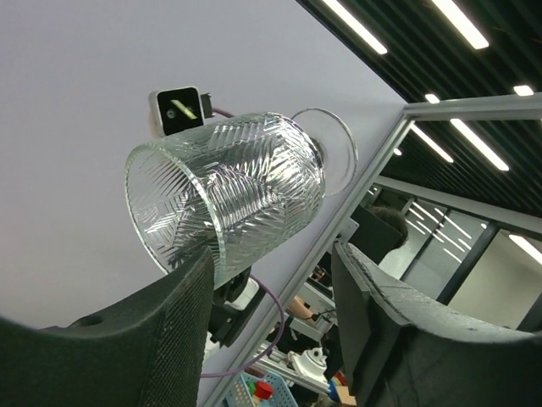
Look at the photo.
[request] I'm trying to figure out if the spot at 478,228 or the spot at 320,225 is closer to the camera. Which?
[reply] The spot at 320,225.
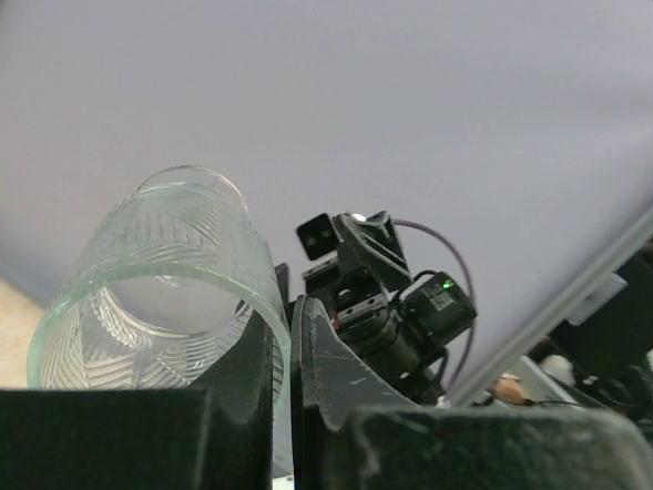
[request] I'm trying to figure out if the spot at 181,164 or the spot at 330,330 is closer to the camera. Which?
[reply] The spot at 330,330.
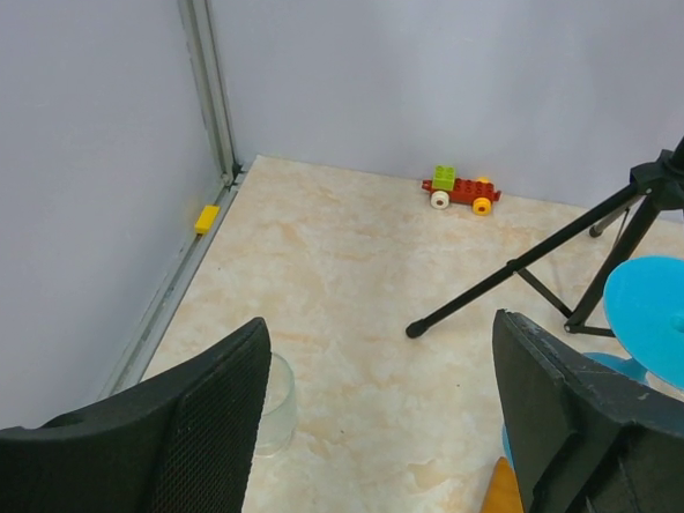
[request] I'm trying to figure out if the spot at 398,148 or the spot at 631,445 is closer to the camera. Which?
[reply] The spot at 631,445.
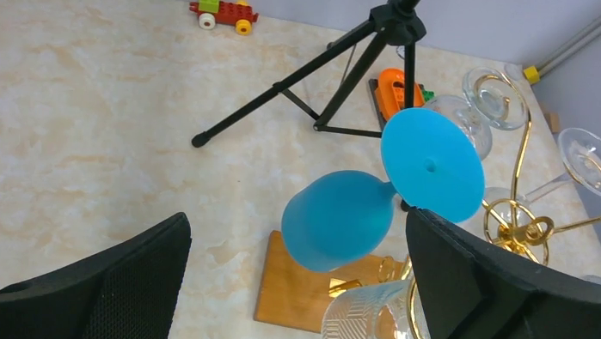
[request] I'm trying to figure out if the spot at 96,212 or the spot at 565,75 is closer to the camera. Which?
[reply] The spot at 96,212.
